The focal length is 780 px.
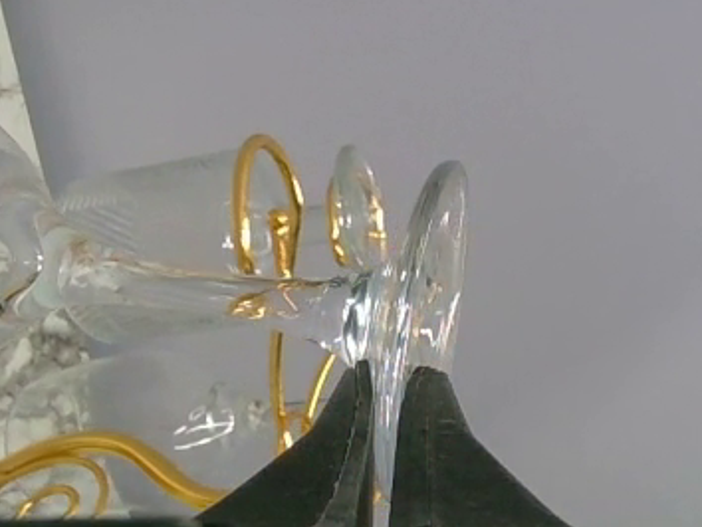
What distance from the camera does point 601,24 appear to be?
604 millimetres

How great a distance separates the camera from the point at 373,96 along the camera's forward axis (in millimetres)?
657

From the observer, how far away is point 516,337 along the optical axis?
0.672 meters

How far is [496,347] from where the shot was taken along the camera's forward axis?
67.8 centimetres

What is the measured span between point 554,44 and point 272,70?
0.772ft

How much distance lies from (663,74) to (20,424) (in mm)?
563

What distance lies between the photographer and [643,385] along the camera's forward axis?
2.145 feet

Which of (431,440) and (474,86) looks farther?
(474,86)

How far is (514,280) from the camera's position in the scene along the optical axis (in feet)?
2.172

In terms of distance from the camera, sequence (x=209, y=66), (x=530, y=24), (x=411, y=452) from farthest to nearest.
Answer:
(x=209, y=66), (x=530, y=24), (x=411, y=452)

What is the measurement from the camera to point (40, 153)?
27.81 inches

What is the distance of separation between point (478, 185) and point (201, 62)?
0.259 meters

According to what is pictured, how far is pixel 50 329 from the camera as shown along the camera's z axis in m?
0.681

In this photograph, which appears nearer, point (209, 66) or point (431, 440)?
point (431, 440)

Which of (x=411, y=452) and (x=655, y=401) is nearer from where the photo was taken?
(x=411, y=452)

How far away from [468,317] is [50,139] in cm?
39.8

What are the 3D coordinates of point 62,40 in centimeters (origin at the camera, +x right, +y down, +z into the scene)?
(-24.8, -19.3, 70.6)

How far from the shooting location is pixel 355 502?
0.277ft

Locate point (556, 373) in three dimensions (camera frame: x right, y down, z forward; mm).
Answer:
(182, 97, 670)

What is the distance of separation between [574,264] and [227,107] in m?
0.327

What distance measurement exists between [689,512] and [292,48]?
53.8 cm

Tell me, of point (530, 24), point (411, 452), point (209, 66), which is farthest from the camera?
point (209, 66)

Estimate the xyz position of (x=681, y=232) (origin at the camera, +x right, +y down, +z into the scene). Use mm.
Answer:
(274, -26, 620)
